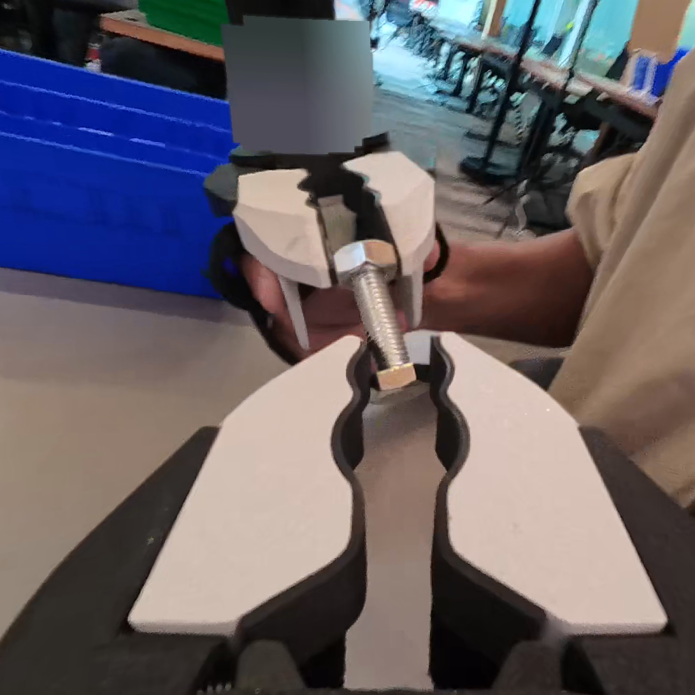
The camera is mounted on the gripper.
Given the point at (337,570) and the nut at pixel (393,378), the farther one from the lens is the nut at pixel (393,378).
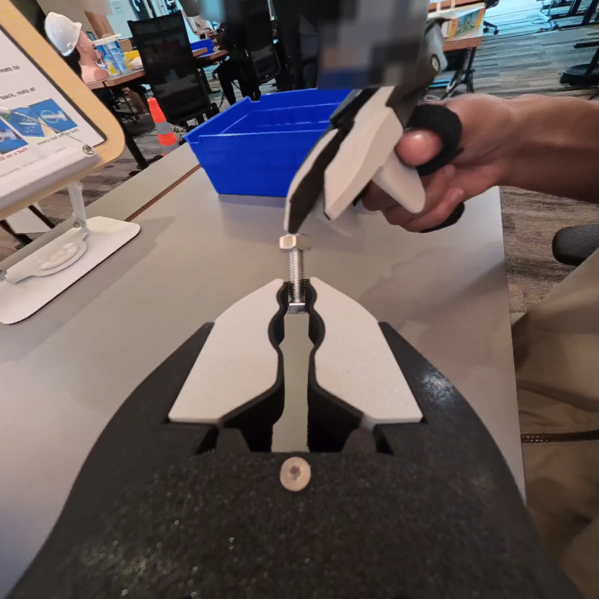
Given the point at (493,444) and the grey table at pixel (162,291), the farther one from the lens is the grey table at pixel (162,291).
